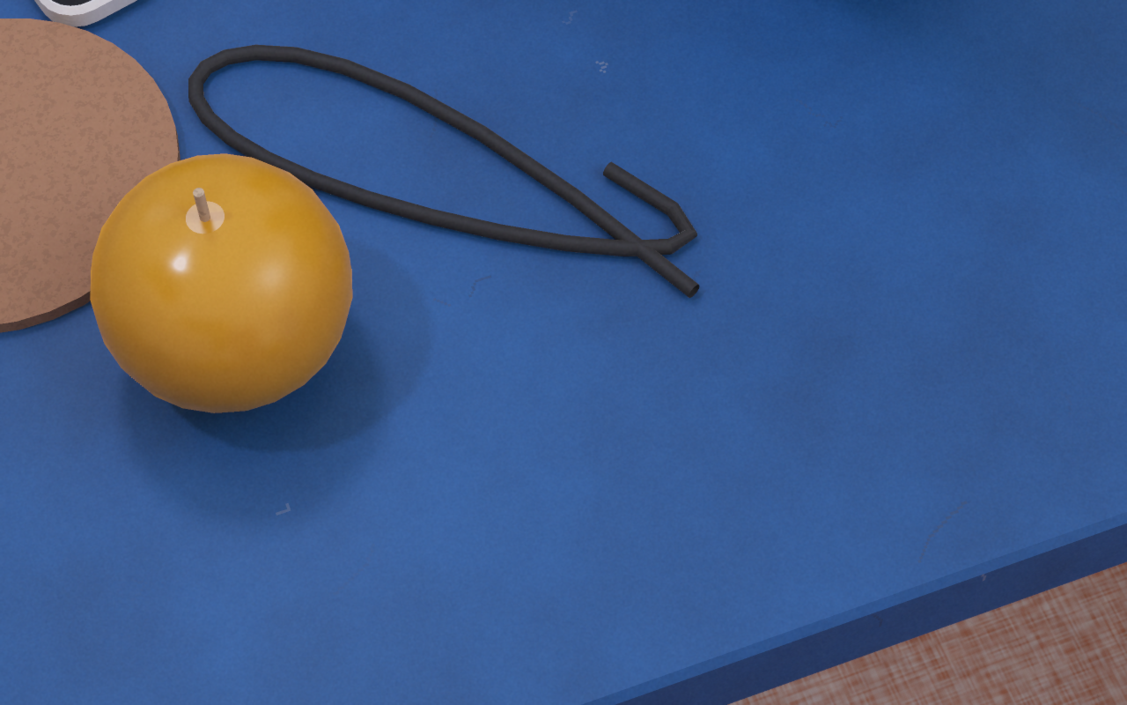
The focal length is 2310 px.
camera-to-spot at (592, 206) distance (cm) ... 59.2
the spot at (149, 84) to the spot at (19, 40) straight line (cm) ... 3.9
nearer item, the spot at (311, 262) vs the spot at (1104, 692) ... spot at (311, 262)
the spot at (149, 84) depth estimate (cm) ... 61.4
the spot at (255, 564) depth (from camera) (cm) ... 54.7
